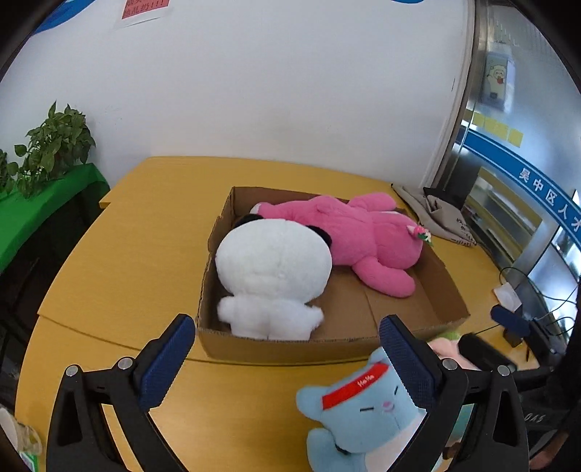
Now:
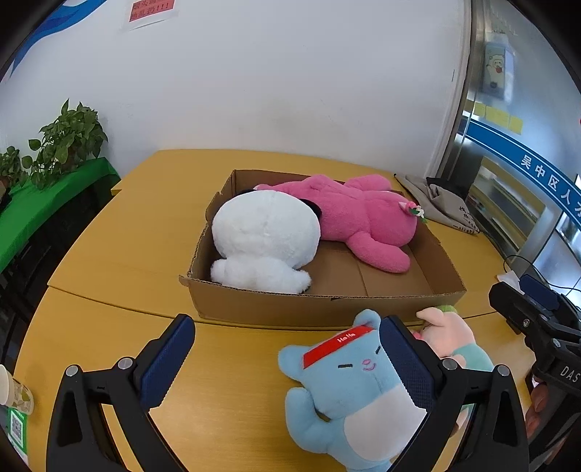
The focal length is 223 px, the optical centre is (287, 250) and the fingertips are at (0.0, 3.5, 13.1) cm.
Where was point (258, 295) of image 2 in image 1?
[276, 344]
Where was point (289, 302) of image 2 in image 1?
[306, 347]
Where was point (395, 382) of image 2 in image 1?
[411, 418]
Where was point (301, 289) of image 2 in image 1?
[314, 326]
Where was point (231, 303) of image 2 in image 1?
[246, 350]
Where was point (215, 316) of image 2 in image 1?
[227, 358]
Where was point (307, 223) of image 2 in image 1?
[322, 260]
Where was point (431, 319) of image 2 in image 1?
[440, 350]
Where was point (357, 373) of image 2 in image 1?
[378, 415]
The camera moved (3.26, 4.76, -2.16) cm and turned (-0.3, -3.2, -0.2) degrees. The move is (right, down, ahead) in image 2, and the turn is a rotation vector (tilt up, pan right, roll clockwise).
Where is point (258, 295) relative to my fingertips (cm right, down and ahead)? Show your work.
In image 1: (276, 344)
Lens distortion: too large to triangulate
Depth: about 24.3 cm
Right of the camera = (x - centre x) * depth / focal length = (258 - 287) * 24.3 / 223 = -3.2 cm
Down from the camera = (y - centre y) * depth / focal length = (295 - 250) * 24.3 / 223 = 4.9 cm
Offset = (right, down, depth) - fingertips = (-3.2, 4.9, 24.3) - (0.0, 3.5, 13.1) = (-3.2, 1.4, 11.2) cm
Between the fingers? no
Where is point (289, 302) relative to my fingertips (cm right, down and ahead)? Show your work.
In image 1: (306, 347)
Lens distortion: too large to triangulate
Depth: about 25.4 cm
Right of the camera = (x - centre x) * depth / focal length = (289 - 287) * 25.4 / 223 = 0.2 cm
Down from the camera = (y - centre y) * depth / focal length = (302 - 250) * 25.4 / 223 = 5.9 cm
Offset = (right, down, depth) - fingertips = (0.2, 5.9, 25.4) - (0.0, 3.5, 13.1) = (0.2, 2.4, 12.3) cm
Between the fingers? no
